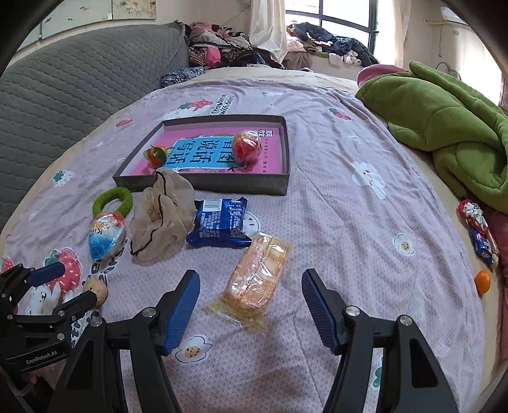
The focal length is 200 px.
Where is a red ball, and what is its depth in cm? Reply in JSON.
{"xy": [247, 145], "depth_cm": 27.6}
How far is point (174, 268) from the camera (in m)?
0.190
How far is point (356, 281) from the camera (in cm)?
17.3
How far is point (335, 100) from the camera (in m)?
0.564
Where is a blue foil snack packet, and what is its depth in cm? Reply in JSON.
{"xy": [219, 218], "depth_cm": 20.9}
